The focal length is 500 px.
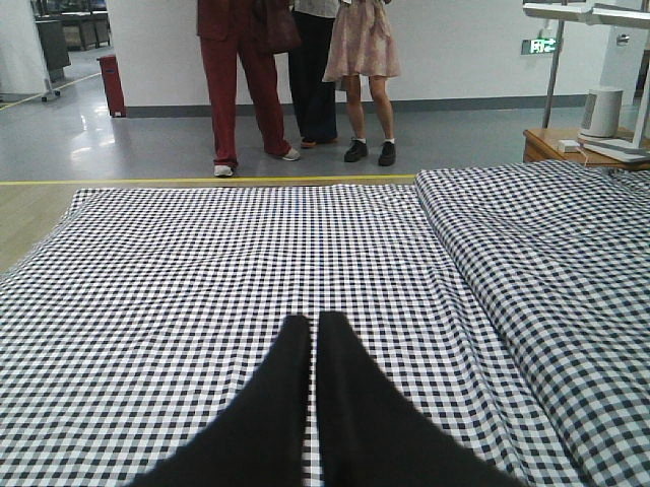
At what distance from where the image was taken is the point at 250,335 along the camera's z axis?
86.2 cm

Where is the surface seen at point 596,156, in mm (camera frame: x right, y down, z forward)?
(953, -222, 1705)

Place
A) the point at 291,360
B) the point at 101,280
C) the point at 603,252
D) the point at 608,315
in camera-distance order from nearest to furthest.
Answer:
the point at 291,360 < the point at 608,315 < the point at 603,252 < the point at 101,280

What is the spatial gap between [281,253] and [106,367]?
45.6cm

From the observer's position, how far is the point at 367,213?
1.327 metres

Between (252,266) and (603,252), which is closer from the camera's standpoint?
(603,252)

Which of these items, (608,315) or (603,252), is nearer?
(608,315)

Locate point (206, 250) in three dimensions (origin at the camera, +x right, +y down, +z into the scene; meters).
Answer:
(-0.244, 0.064, 1.162)

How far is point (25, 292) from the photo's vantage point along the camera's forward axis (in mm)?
1014

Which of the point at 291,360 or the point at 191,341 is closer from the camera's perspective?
the point at 291,360

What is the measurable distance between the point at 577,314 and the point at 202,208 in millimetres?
963

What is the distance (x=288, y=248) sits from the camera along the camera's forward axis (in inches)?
45.65

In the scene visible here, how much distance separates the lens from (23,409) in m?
0.719

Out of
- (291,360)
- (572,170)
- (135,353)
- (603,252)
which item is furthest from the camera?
(572,170)

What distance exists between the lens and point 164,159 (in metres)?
3.570

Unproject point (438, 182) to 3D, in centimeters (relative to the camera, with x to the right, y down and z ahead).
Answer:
(34.1, -11.0, 136.8)

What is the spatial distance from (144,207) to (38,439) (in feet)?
2.718

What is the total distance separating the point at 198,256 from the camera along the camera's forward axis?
1135 mm

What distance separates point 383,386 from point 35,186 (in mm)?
3468

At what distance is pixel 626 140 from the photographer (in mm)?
1812

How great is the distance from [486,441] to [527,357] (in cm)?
15.1

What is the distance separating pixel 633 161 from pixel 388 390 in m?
1.866

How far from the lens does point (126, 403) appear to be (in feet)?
2.373
